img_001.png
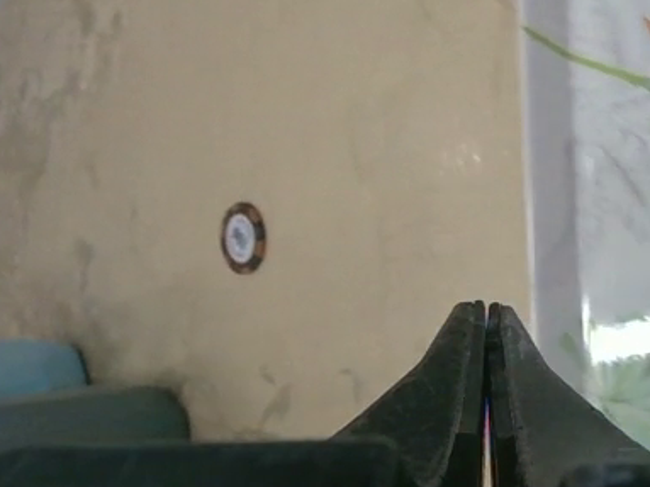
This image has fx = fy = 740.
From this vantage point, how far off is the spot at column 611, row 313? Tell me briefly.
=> I'd say 0.240 metres.
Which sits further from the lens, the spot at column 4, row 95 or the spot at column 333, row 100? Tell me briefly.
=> The spot at column 4, row 95.
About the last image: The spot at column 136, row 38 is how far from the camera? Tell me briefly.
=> I'd estimate 0.511 metres.
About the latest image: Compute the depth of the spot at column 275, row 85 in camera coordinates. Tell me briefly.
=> 0.396 metres or so.
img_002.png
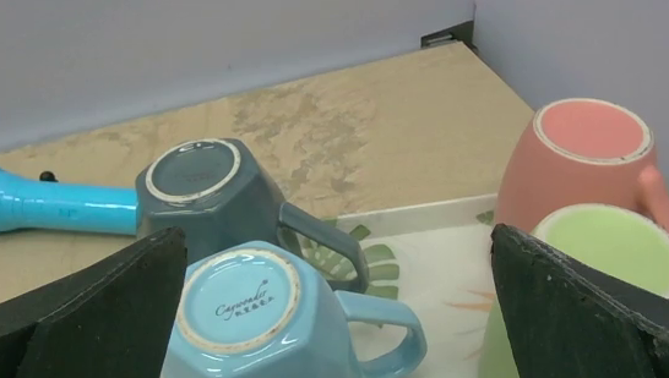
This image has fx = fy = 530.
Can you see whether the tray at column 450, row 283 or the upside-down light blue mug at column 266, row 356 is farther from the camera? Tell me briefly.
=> The more distant is the tray.
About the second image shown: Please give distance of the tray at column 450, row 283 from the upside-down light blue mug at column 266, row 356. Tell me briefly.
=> roughly 0.172 metres
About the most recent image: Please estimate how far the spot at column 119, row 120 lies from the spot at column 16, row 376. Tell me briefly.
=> About 0.502 metres apart.
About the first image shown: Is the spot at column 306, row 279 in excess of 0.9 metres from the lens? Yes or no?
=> no
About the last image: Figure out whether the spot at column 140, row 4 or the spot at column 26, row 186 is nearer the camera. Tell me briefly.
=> Closer: the spot at column 26, row 186
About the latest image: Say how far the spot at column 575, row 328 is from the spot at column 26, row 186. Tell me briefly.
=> I'd say 0.395 metres.
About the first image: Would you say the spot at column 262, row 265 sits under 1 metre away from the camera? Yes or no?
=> yes
